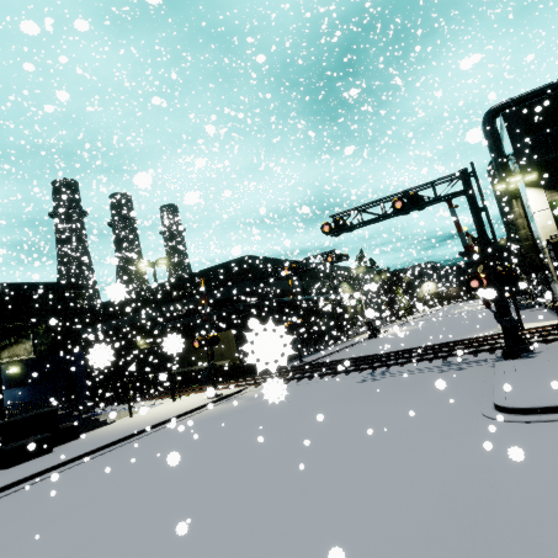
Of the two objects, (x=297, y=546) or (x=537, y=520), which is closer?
(x=537, y=520)

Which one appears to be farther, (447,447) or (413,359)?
(413,359)

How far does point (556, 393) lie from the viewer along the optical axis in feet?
36.2

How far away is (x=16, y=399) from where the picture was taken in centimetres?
2844

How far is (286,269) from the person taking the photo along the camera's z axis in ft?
111

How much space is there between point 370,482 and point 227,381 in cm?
2590

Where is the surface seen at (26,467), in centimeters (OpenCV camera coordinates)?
(-1014, 755, 1626)

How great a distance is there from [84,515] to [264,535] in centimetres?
567

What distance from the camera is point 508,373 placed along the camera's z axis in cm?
1459

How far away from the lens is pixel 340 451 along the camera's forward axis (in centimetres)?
1092

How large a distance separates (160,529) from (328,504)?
3.58 metres

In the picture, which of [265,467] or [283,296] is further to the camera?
[283,296]

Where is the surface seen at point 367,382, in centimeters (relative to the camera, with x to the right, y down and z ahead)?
(457, 530, 2054)

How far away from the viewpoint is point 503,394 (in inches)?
469

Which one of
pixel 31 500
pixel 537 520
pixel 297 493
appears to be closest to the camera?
pixel 537 520

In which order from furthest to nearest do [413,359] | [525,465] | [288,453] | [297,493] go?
[413,359]
[288,453]
[297,493]
[525,465]

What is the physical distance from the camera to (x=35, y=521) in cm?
1059

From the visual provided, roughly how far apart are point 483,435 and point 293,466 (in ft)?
15.8

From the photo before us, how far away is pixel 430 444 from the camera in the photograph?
32.9 feet

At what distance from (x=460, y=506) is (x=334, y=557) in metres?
4.25

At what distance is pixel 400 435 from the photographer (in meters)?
11.2

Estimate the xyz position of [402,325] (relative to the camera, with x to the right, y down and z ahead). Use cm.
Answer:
(2090, 787, 6714)

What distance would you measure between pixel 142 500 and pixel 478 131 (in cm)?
1115
